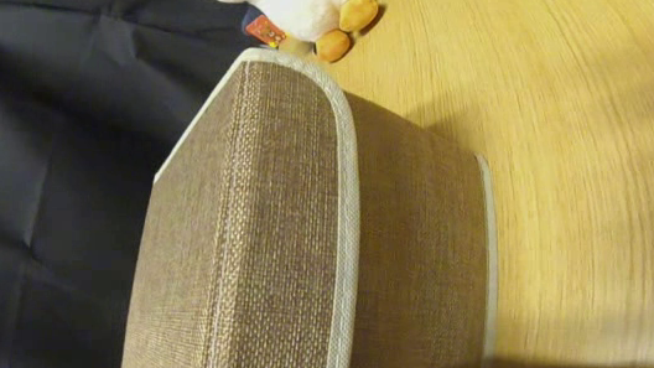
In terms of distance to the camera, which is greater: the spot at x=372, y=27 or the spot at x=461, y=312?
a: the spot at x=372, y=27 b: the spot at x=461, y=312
a
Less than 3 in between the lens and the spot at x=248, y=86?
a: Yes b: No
b
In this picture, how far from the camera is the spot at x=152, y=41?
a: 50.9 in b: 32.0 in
b
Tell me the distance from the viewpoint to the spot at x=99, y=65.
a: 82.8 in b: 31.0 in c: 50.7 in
b
